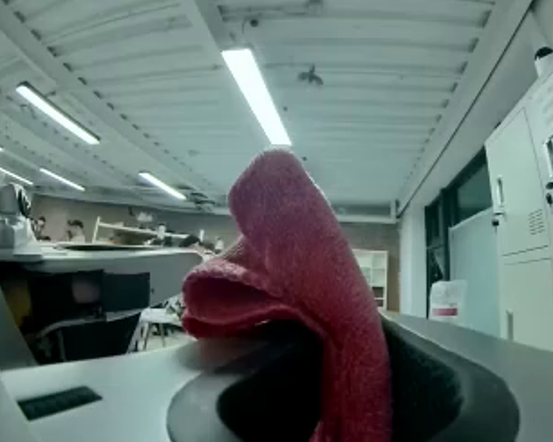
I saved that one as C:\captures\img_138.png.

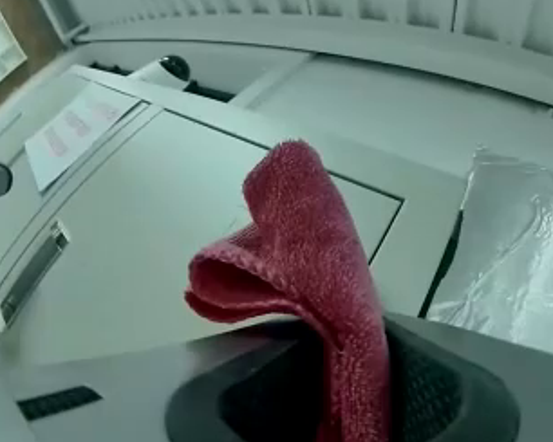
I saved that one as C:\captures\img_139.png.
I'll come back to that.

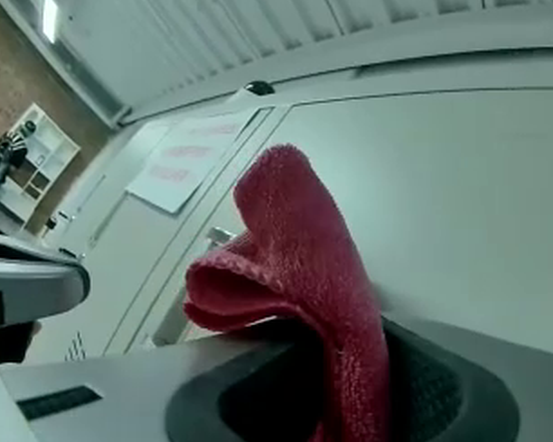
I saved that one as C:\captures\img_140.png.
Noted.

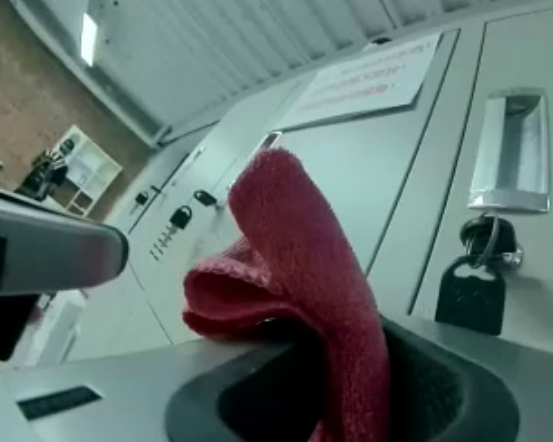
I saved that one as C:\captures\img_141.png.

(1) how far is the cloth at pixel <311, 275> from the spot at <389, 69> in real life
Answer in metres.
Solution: 0.29 meters.
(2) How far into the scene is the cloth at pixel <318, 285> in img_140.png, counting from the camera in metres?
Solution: 0.08 meters.
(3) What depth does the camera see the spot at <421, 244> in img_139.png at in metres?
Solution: 0.12 meters.
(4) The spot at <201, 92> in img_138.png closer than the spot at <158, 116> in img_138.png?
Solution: Yes.
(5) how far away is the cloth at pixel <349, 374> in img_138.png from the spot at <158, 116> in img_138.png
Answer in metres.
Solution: 3.50 meters.
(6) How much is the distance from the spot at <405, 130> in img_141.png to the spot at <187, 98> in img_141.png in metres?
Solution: 3.72 meters.
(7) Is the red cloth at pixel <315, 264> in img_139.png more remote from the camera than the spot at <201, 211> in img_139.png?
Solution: No.
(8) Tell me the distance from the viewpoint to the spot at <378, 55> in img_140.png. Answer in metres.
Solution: 1.01 meters.
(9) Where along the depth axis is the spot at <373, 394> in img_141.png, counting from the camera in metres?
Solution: 0.08 meters.
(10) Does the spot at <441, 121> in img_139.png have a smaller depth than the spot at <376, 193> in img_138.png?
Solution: Yes.
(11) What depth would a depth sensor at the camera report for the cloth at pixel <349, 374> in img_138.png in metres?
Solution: 0.08 meters.
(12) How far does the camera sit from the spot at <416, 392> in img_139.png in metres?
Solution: 0.07 meters.
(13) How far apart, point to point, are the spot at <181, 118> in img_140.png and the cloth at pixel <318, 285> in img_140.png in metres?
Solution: 0.51 meters.
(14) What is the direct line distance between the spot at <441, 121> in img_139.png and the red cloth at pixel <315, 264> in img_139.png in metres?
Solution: 0.89 meters.
